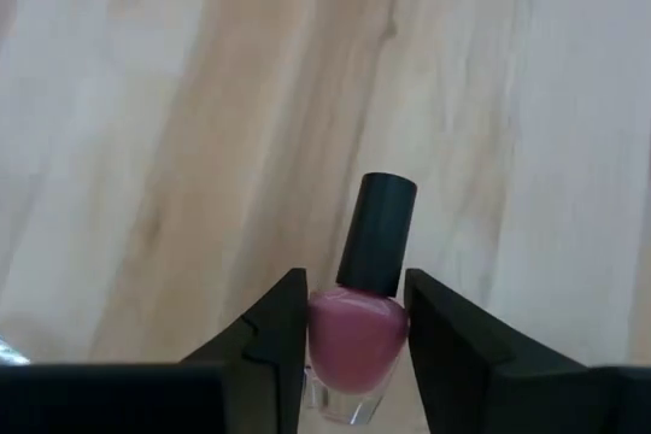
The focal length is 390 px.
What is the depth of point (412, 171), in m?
0.14
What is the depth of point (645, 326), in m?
0.12
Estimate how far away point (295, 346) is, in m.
0.08
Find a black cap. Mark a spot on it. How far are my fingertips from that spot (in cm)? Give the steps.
Where the fingertips would meet: pixel (357, 285), depth ≈ 10.9 cm
Black cap: pixel (375, 242), depth ≈ 9.5 cm
Forward = object depth - fingertip depth = 9.5 - 10.9 = -1.4 cm
Right of the fingertips ≈ 0.3 cm
Down from the fingertips ≈ -1.3 cm
Straight-line distance = √(forward² + right² + down²) = √((-1.4)² + 0.3² + (-1.3)²) = 1.9 cm
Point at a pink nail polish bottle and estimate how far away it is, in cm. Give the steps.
Pixel: (357, 317)
Edges: (312, 295), (395, 300)
Size in the image = √((395 - 312)² + (300 - 295)²) = 83 px
Real size ≈ 2.0 cm
Depth = focal length × real size / size in the image = 390 × 2.0 / 83 = 9.4 cm
